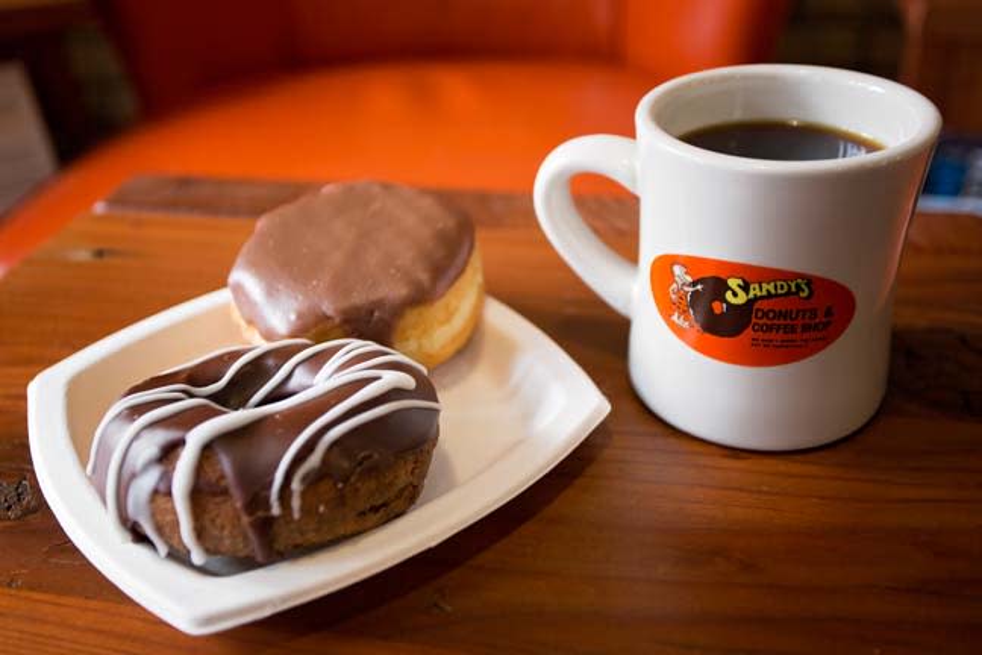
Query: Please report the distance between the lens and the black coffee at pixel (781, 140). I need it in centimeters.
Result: 40.9 centimeters.
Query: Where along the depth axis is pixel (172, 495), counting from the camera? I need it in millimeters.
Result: 347 millimeters.
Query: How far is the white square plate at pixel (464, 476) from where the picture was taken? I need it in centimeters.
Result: 40.0 centimeters.
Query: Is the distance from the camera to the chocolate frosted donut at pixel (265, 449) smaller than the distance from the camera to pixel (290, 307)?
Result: Yes.
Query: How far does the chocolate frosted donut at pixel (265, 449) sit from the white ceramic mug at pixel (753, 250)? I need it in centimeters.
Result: 13.3 centimeters.
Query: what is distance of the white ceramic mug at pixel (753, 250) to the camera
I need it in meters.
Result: 0.369 meters.
